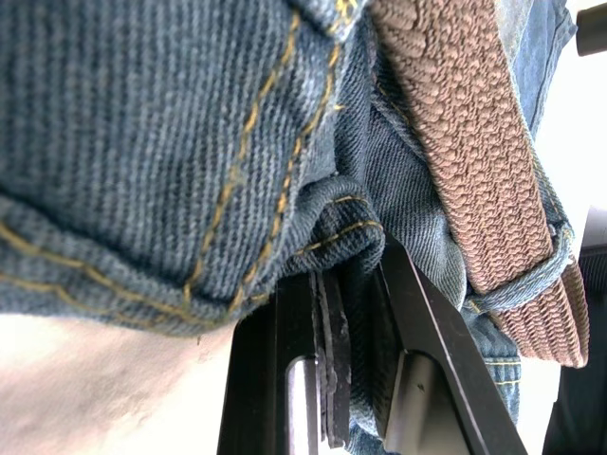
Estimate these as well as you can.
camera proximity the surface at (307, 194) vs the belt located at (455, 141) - the surface at (307, 194)
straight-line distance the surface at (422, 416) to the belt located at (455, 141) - 63 mm
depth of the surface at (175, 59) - 51 mm
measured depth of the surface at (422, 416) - 61 mm
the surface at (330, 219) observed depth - 70 mm
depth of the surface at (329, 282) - 69 mm
